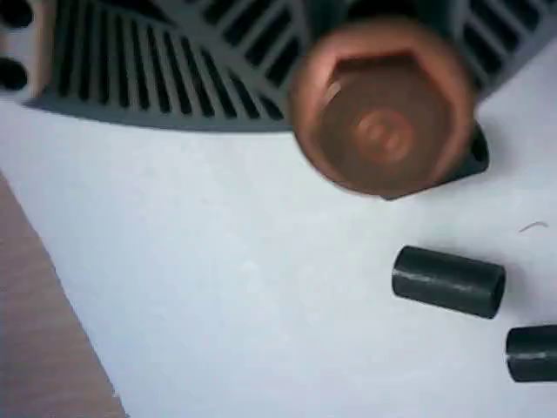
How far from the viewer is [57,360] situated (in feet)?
0.67

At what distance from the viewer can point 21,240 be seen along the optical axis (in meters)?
0.21

